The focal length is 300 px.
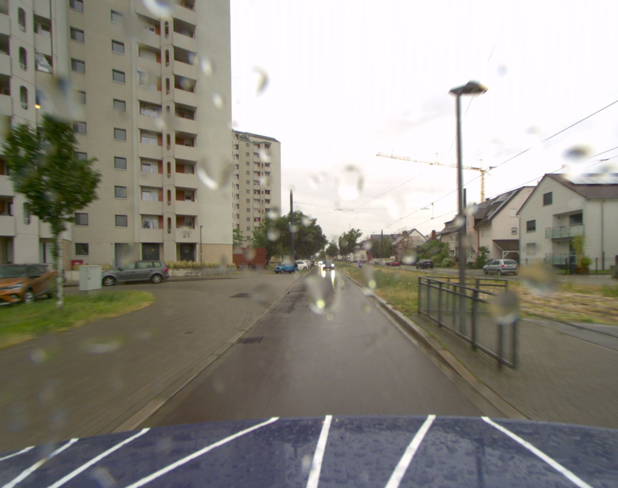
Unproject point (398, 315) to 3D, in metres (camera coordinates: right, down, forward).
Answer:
(2.37, 1.87, 7.71)

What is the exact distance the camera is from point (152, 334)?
7039mm

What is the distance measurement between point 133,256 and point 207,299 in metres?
20.7

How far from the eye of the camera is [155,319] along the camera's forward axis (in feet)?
27.5

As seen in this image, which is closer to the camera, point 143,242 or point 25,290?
point 25,290

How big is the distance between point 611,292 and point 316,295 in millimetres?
11989

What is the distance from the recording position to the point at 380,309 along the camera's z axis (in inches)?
367

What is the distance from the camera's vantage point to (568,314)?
8.14 meters

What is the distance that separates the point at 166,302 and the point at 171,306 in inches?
48.9

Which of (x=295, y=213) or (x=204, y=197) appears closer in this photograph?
(x=204, y=197)

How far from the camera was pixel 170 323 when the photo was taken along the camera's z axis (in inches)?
315

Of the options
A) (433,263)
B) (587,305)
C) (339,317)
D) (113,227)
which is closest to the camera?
(339,317)

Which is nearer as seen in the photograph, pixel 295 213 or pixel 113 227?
pixel 113 227

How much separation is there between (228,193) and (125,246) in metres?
11.0

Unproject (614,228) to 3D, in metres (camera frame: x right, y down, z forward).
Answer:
(29.73, -1.50, 27.77)

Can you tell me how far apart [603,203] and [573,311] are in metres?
28.8

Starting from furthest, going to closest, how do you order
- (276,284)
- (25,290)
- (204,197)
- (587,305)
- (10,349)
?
(204,197) → (276,284) → (25,290) → (587,305) → (10,349)

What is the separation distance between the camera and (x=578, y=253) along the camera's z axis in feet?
78.3

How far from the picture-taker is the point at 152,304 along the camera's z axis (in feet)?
36.0

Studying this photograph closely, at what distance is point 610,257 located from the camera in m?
27.6

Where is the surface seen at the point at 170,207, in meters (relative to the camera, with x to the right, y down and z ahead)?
(-12.92, -3.37, 29.99)

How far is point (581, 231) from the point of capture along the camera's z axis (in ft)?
80.7

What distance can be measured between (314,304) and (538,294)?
397 inches
